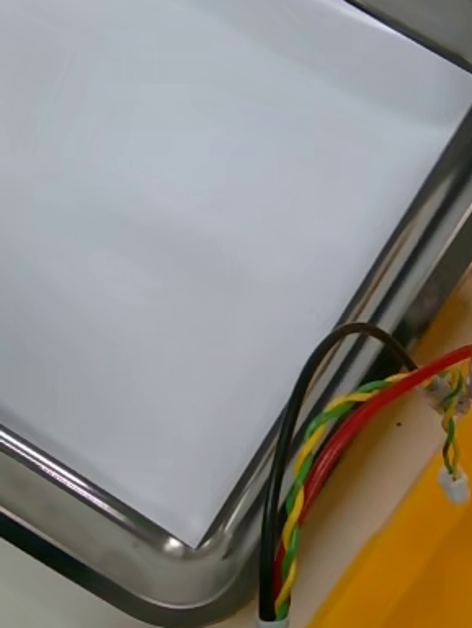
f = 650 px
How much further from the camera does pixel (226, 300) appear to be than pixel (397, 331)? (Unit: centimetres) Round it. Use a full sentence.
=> Behind pixel (397, 331), at a greater camera distance, sits pixel (226, 300), by 4 cm.
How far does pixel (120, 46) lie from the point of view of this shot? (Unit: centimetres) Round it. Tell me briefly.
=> The depth of pixel (120, 46) is 25 cm.
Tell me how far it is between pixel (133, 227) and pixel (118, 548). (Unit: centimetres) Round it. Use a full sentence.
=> The real-world distance between pixel (133, 227) and pixel (118, 548) is approximately 13 cm.
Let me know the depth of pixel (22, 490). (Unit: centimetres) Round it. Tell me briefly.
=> The range from the camera to pixel (22, 490) is 26 cm.
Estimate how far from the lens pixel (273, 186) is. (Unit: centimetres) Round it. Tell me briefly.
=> Judging by eye, pixel (273, 186) is 24 cm from the camera.
